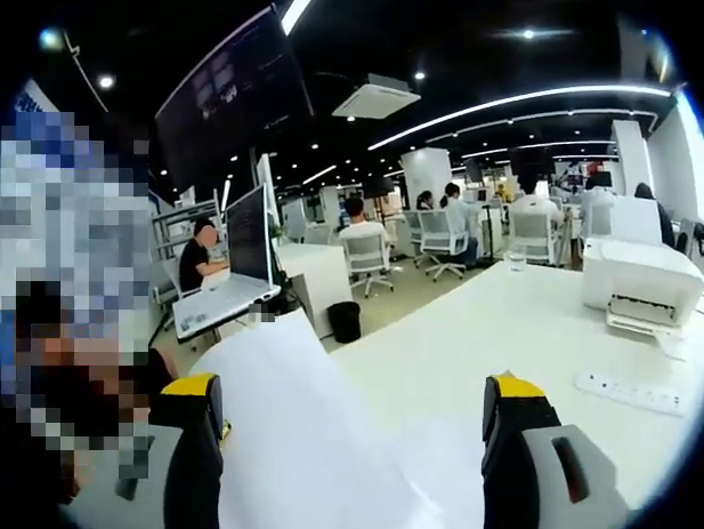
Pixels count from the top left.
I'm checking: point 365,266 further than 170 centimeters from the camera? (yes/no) yes
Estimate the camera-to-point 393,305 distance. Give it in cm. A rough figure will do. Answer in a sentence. The camera is 242 centimeters from point 393,305.
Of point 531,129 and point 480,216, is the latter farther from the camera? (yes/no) no
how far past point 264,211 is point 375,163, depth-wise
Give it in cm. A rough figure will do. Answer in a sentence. I'd say 492 centimeters.
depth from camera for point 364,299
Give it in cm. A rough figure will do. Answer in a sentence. It's about 269 centimeters away.
